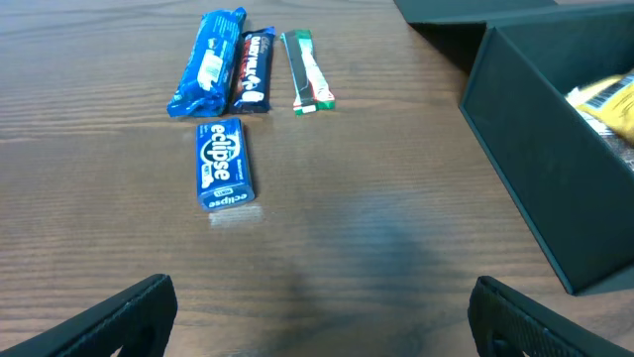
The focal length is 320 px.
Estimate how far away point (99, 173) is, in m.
0.277
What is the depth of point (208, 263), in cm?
22.2
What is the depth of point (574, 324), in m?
0.064
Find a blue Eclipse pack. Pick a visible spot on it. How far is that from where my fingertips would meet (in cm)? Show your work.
Where the fingertips would meet: pixel (316, 293), depth ≈ 9.5 cm
Blue Eclipse pack: pixel (225, 187), depth ≈ 23.4 cm
Ahead = object depth - fingertip depth = 23.4 - 9.5 = 13.9 cm
Right of the fingertips ≈ -6.7 cm
Down from the fingertips ≈ -2.7 cm
Straight-line distance = sqrt(ahead^2 + right^2 + down^2) = sqrt(13.9^2 + (-6.7)^2 + (-2.7)^2) = 15.7 cm
